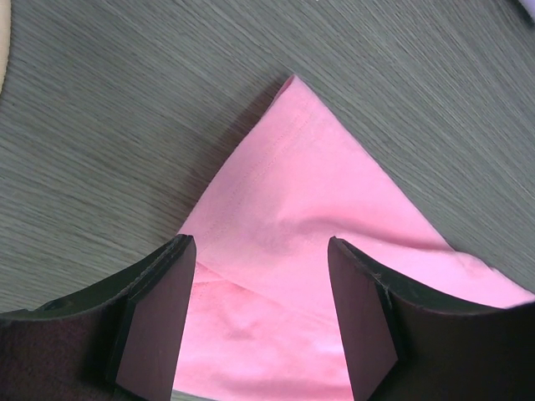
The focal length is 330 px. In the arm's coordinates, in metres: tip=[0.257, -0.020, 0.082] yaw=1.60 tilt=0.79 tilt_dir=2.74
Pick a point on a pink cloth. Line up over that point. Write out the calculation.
Pink cloth: at (298, 185)
Spot straight below the gripper: (231, 220)
Error right in the image ≈ 0.047 m
Error up in the image ≈ 0.017 m
Image right, in the arm's axes = (cos(yaw), sin(yaw)) = (cos(1.60), sin(1.60)) = (-0.029, 1.000)
Image up, in the arm's axes = (-sin(yaw), cos(yaw)) = (-1.000, -0.029)
Move = error right × image right + error up × image up = 0.047 × (-0.029, 1.000) + 0.017 × (-1.000, -0.029) = (-0.018, 0.047) m
New position = tip + move = (0.257, -0.020) + (-0.018, 0.047) = (0.239, 0.027) m
Distance to move = √((-0.018)² + 0.047²) = 0.050 m
Lined up already (within 0.02 m)? 0.050 ≥ 0.02, so no
